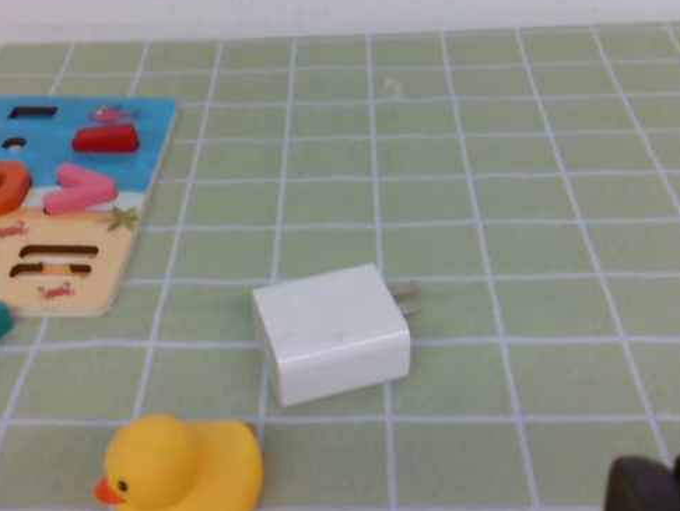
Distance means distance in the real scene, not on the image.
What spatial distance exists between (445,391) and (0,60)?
1.138ft

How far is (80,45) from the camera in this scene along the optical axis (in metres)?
0.519

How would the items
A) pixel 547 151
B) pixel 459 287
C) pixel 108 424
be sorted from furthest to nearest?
pixel 547 151 → pixel 459 287 → pixel 108 424

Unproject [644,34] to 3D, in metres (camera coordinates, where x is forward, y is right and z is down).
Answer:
(0.535, 0.187, -0.136)

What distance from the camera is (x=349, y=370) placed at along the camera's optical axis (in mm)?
308

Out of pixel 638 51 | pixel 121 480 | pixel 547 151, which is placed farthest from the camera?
pixel 638 51

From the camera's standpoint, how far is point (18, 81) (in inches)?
19.15

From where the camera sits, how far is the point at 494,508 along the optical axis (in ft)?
0.923

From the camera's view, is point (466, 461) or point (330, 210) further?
point (330, 210)

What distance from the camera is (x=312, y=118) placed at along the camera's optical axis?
46.2 centimetres

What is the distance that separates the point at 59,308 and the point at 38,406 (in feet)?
0.162

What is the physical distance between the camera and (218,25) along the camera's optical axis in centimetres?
52.9

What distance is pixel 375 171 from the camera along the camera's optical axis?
0.425m

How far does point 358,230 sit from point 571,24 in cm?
24.5

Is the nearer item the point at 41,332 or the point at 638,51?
the point at 41,332

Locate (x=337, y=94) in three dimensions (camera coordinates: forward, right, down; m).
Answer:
(0.481, -0.001, -0.091)

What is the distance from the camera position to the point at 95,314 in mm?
347

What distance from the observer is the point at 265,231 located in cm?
38.9

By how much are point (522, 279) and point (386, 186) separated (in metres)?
0.086

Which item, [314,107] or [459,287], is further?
[314,107]

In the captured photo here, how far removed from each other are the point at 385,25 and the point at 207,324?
0.270 metres

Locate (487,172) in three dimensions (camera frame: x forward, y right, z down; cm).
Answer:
(42.5, 7.3, -4.1)

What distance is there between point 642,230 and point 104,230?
9.66 inches
